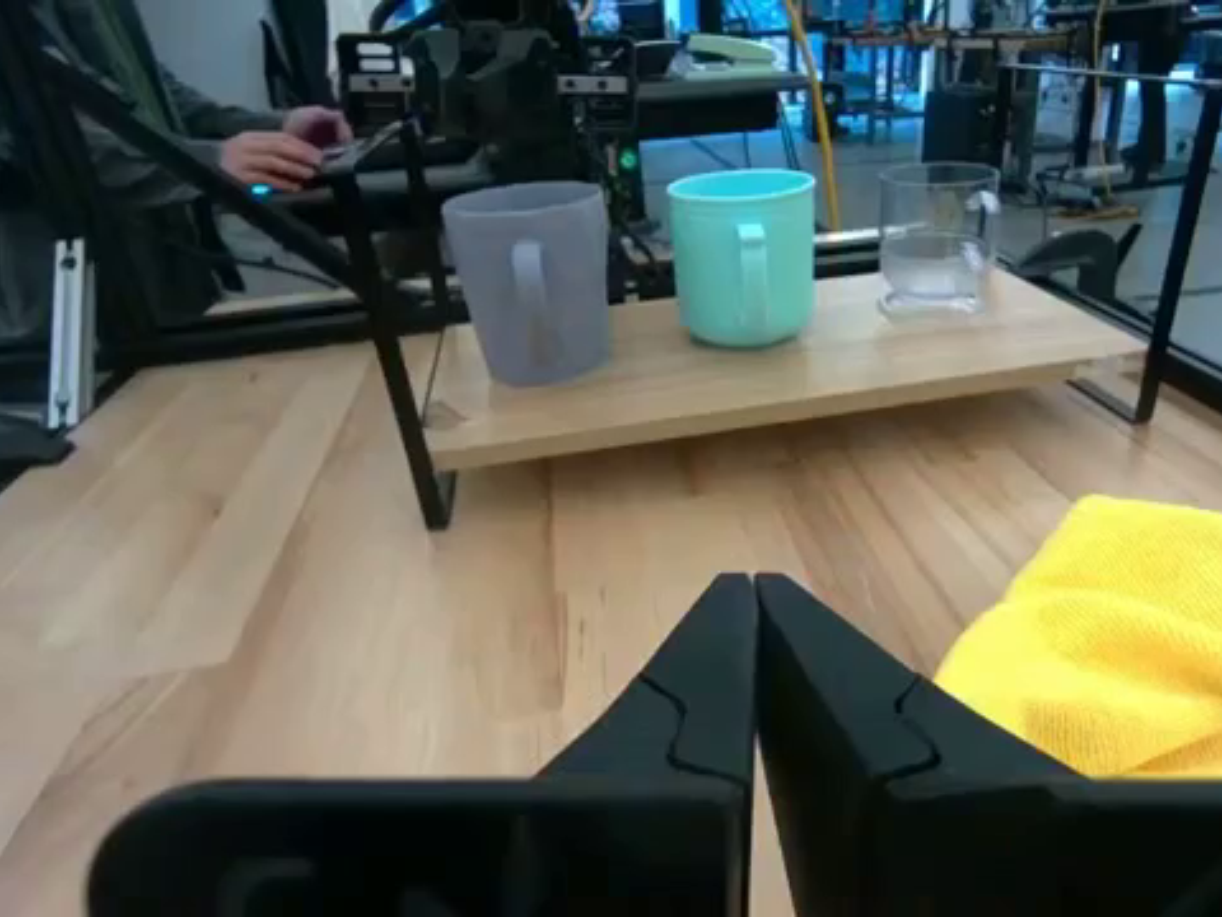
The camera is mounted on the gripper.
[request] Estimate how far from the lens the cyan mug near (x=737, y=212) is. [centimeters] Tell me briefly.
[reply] It's about 43.8 cm away.
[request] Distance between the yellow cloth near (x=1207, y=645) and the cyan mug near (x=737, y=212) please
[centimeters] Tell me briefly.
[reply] They're about 29.8 cm apart.
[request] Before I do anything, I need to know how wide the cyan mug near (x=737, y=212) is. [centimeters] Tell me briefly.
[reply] I'd put it at 8.0 cm.
